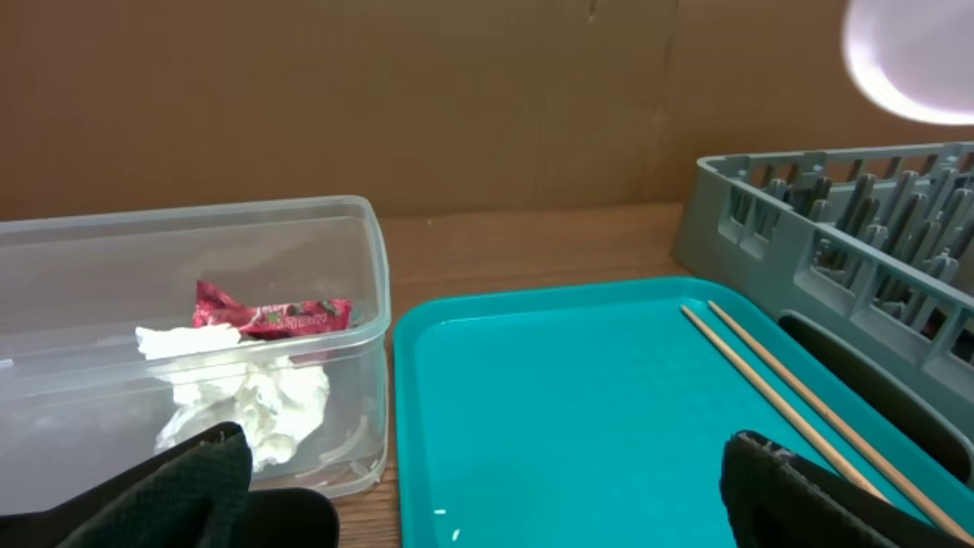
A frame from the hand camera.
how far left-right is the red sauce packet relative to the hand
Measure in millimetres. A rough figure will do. Left: 153 mm.
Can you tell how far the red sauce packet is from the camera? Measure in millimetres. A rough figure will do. Around 343 mm.
